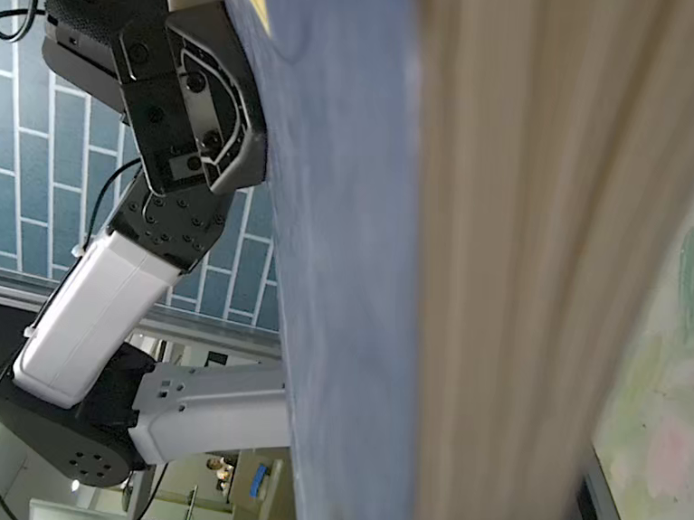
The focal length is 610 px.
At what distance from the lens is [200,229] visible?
33.1 cm

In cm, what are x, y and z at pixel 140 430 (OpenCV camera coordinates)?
(-15.2, 11.7, 46.4)

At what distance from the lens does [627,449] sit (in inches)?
16.10

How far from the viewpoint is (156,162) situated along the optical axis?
9.12 inches

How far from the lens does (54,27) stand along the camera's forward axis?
0.279 metres

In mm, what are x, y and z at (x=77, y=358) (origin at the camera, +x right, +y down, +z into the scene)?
(-177, 59, 408)

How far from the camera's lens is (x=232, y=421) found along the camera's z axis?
0.462m

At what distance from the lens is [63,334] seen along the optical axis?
39.5 cm

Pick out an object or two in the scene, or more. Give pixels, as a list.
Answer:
- blue cover (334, 106)

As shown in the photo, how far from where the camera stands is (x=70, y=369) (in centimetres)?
41.4

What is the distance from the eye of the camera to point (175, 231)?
33.3 cm
